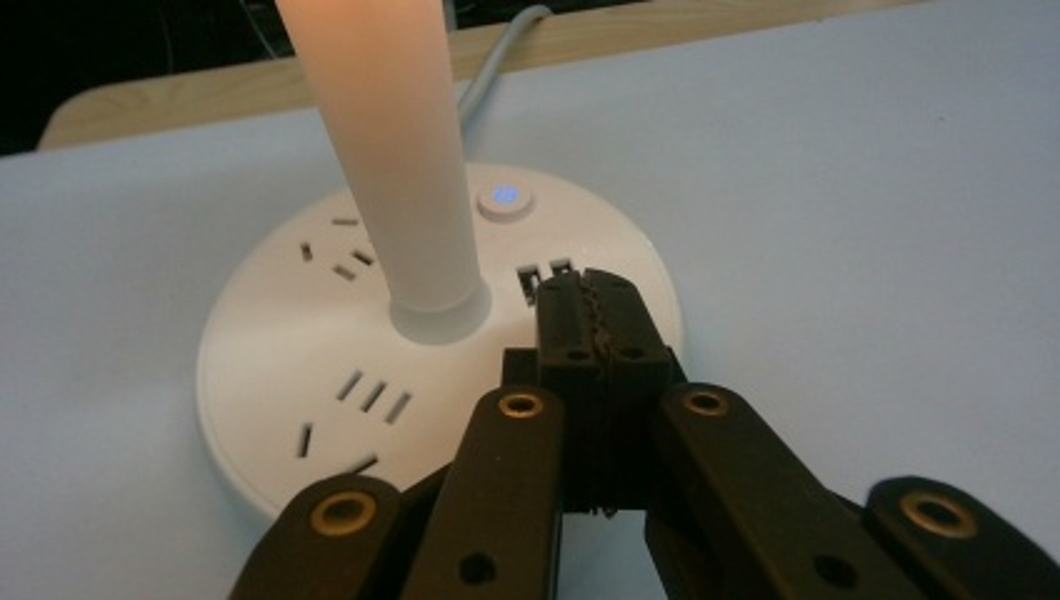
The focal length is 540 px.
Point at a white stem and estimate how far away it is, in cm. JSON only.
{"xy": [398, 161], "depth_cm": 9.0}
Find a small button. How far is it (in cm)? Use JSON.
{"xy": [503, 198], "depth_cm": 15.3}
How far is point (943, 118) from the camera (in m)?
0.224
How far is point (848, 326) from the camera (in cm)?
16.2
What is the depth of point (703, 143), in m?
0.218
